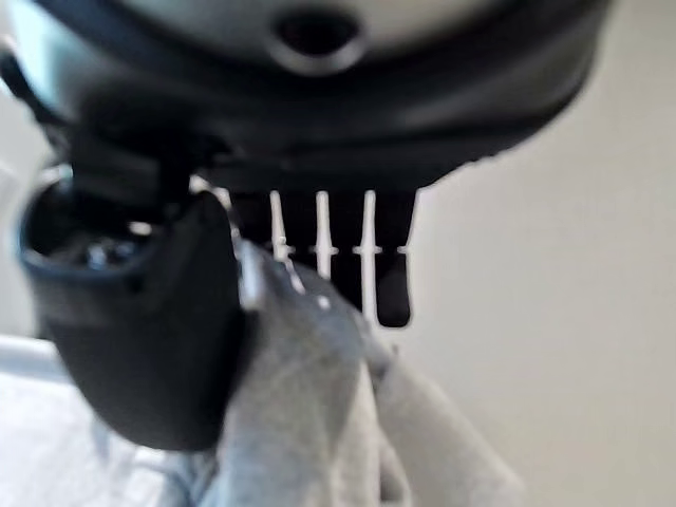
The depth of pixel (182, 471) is 9.7 centimetres.
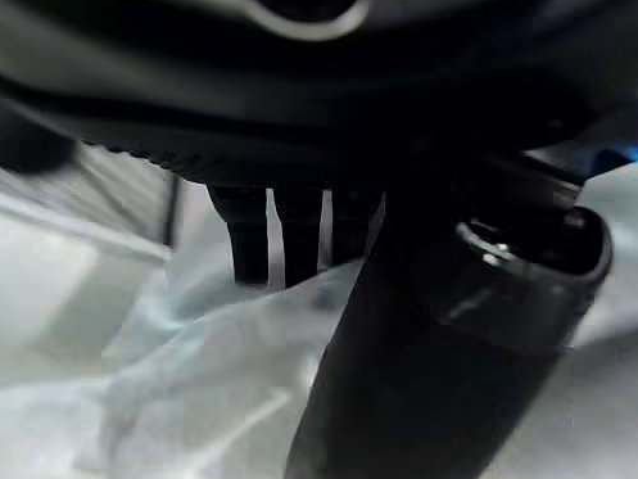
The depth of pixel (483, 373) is 6.9 centimetres.
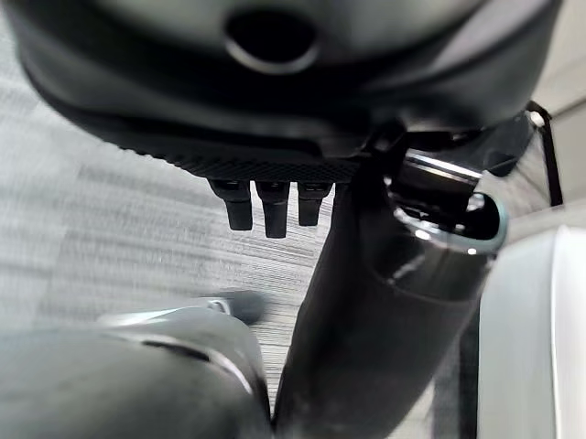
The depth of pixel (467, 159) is 6.4 centimetres.
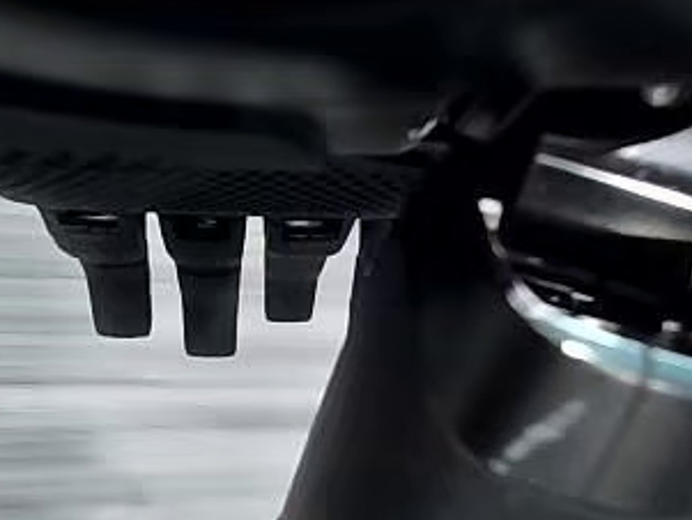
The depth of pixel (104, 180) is 7.6 centimetres.
